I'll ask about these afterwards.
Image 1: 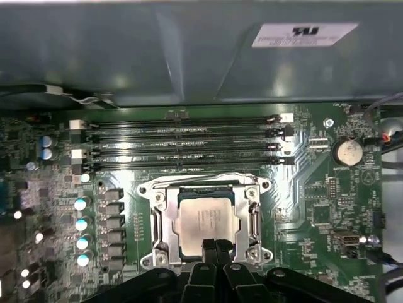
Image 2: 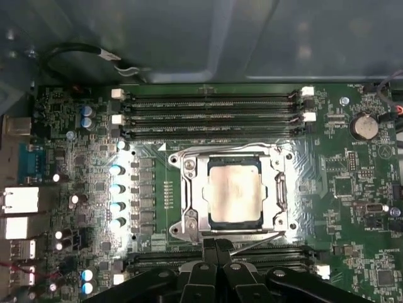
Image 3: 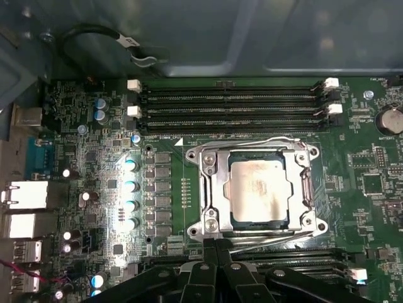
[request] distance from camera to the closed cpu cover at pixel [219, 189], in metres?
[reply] 0.179
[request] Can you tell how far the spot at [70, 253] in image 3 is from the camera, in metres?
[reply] 0.171
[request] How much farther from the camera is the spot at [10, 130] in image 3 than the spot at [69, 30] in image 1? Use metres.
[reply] 0.077
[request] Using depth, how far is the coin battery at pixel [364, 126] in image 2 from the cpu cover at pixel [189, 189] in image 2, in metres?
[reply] 0.154
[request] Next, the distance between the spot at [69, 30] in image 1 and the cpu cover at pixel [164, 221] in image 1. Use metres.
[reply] 0.139
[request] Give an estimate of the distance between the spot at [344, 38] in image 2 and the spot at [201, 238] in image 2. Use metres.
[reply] 0.166
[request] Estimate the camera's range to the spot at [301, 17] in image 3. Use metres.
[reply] 0.139
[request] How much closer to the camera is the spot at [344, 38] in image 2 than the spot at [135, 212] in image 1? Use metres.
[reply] 0.041
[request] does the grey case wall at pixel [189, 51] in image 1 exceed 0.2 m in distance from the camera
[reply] No.
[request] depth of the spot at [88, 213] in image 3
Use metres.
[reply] 0.179
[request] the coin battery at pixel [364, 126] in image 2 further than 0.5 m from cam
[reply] No.
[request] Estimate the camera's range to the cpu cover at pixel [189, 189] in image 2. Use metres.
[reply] 0.195
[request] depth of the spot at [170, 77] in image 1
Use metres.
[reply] 0.130
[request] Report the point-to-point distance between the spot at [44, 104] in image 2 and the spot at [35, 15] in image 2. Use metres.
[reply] 0.094
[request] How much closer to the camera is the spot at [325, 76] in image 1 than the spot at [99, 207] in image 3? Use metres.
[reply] 0.046
